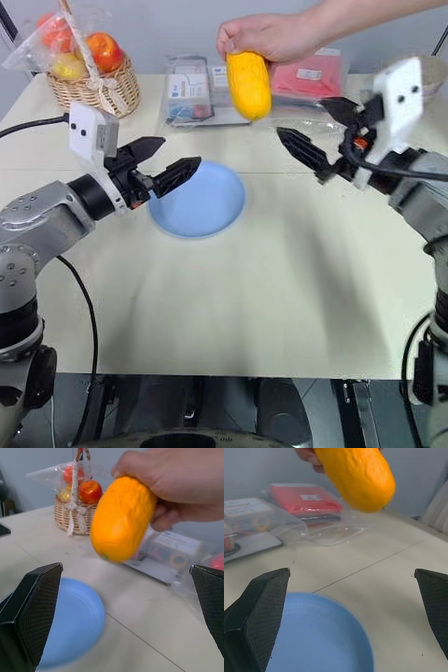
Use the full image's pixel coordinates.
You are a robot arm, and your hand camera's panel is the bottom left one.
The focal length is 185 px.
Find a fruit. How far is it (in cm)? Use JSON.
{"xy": [120, 517], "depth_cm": 14.1}
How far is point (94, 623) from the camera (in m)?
0.320
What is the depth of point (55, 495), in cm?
58.0
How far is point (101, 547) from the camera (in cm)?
14.5
